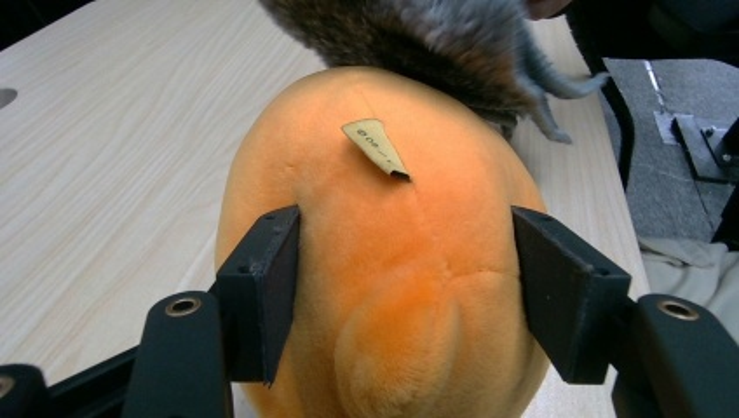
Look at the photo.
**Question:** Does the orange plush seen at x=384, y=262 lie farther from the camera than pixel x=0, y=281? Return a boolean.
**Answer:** false

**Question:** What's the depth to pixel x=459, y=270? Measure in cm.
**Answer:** 8.1

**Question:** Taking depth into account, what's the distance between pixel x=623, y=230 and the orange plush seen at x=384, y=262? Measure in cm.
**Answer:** 17.6

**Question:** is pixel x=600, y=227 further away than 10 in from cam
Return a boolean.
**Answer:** false

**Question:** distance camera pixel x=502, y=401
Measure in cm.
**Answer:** 8.3

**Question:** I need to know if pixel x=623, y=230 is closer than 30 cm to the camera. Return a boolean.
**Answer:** true

